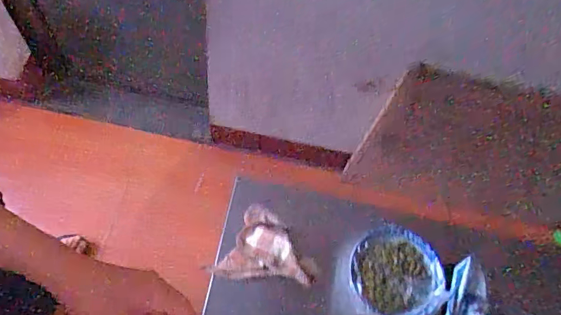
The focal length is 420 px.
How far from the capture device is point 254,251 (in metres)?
0.916

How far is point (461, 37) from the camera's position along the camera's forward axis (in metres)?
0.782

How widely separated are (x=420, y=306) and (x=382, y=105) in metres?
0.430

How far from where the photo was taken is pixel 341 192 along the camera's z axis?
965mm

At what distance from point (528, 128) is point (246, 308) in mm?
691

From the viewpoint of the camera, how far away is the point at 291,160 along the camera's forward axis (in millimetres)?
927

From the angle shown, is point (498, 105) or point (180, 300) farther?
point (498, 105)

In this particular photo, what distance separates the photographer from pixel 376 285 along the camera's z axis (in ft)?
3.022

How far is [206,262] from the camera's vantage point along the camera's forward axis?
93.1cm

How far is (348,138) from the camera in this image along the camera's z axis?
0.930 metres

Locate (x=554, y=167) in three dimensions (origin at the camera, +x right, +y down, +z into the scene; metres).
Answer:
(0.564, 0.022, 0.923)

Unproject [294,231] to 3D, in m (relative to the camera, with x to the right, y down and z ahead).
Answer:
(0.031, 0.166, 0.957)

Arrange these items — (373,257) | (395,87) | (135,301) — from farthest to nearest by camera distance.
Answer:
(373,257) > (395,87) > (135,301)

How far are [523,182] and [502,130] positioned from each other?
5.25 inches

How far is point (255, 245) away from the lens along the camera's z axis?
91.7 centimetres

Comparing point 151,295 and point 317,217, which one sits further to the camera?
point 317,217

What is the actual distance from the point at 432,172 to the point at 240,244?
445mm

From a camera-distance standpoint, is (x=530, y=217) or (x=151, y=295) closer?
(x=151, y=295)

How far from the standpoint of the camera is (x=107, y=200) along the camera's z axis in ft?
3.103

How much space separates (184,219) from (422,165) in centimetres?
54.0

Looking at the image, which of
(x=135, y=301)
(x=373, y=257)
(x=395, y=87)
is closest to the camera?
(x=135, y=301)

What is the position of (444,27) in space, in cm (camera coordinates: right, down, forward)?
(26.8, -21.3, 72.6)

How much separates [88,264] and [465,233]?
33.28 inches
